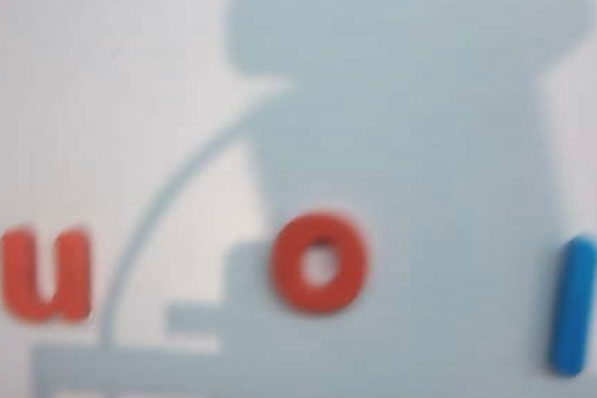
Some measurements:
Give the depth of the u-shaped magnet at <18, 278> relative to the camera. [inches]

approx. 6.5 inches

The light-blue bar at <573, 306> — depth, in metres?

approx. 0.152 metres

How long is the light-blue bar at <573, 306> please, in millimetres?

approx. 34 millimetres

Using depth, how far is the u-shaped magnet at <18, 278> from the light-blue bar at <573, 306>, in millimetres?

approx. 139 millimetres

